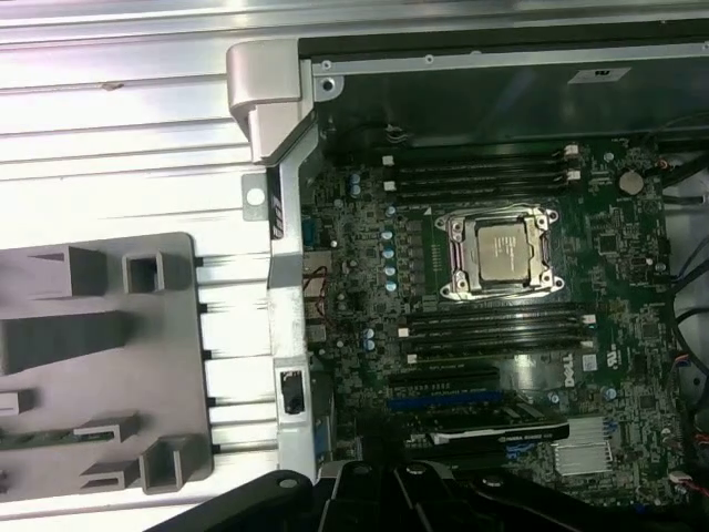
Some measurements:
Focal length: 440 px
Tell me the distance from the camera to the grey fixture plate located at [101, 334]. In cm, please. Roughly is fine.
33 cm.

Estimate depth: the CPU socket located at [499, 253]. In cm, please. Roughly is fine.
35 cm.

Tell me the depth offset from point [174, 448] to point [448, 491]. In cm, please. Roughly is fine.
-24 cm.

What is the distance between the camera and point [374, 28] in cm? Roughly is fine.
38 cm.

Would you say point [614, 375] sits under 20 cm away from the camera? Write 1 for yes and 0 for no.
0

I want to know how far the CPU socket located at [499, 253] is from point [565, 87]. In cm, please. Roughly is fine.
13 cm.

